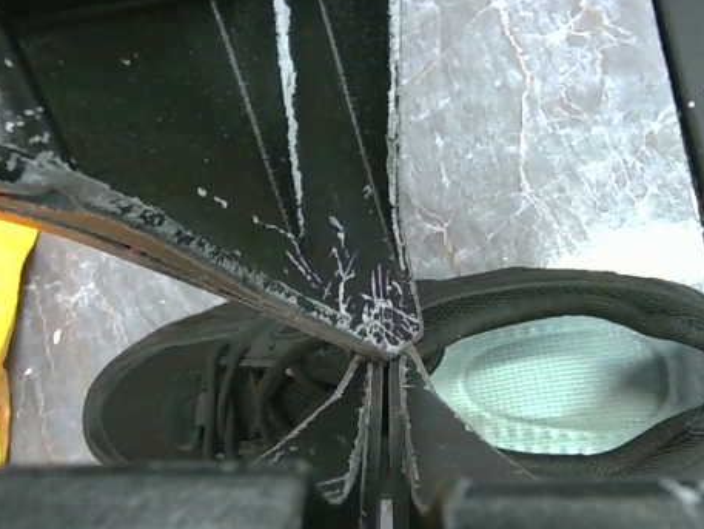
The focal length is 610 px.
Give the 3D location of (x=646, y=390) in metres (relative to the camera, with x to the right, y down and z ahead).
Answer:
(0.103, 0.044, 0.203)

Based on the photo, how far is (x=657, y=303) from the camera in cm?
16.4

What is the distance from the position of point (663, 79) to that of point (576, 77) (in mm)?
39

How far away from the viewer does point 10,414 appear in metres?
0.36

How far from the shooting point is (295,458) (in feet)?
0.27

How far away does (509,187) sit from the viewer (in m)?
0.29

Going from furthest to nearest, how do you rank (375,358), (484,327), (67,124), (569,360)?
(569,360)
(484,327)
(375,358)
(67,124)

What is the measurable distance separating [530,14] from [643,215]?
12.0 centimetres

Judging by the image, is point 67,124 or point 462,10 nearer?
point 67,124

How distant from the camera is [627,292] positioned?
17.7cm

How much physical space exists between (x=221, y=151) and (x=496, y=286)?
131 millimetres

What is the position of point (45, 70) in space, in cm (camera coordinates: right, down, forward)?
(-3.5, -2.2, 7.2)

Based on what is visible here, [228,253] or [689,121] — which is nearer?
[228,253]

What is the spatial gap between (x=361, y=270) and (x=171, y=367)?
6.45 inches

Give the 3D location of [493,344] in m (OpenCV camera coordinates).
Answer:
(0.056, 0.032, 0.234)

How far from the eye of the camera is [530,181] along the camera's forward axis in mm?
288

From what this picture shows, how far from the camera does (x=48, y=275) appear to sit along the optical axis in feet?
1.23

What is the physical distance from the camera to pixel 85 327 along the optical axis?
1.175ft

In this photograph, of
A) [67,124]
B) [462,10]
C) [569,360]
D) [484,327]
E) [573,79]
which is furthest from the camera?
[462,10]

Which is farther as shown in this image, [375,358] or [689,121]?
[689,121]

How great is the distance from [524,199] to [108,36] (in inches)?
9.35

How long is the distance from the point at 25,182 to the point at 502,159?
257mm

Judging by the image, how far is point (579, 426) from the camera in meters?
0.21
